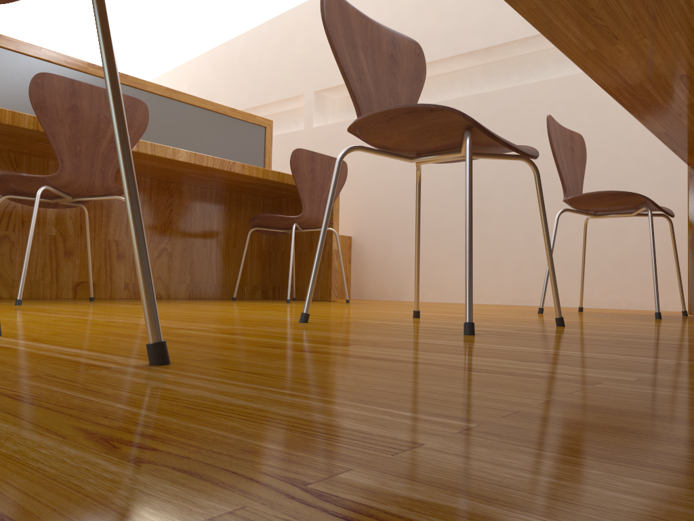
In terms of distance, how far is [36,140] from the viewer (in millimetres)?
2083

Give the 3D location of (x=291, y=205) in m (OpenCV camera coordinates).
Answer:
(-0.31, -0.30, 3.30)

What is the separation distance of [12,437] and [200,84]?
525 cm

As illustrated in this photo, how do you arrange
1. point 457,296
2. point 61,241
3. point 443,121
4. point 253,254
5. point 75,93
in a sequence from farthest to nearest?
point 457,296 > point 253,254 > point 61,241 > point 75,93 > point 443,121

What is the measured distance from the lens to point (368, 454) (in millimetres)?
251

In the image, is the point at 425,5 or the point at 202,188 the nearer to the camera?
the point at 202,188

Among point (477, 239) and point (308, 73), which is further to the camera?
point (308, 73)

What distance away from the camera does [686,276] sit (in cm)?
275

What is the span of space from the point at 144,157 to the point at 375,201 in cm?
185

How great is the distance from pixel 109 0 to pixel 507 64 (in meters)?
4.73

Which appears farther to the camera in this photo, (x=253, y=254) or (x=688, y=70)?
(x=253, y=254)

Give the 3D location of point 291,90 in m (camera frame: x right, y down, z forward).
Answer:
(-0.41, -1.25, 4.44)

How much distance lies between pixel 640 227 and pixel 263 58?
3.06 metres

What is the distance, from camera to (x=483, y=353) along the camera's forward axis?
0.67 meters

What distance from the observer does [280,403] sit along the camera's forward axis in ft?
1.17

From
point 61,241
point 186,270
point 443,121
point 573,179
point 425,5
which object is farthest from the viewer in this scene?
point 425,5

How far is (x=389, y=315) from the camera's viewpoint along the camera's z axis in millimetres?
1629

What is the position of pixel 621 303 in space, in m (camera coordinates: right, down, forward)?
(1.33, 0.21, 2.92)

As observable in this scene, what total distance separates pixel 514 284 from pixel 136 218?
2.97 meters

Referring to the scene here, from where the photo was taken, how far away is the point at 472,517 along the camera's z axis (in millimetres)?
184

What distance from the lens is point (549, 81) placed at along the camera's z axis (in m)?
3.20

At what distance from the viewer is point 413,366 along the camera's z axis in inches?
21.4

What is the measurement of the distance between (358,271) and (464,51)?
59.0 inches
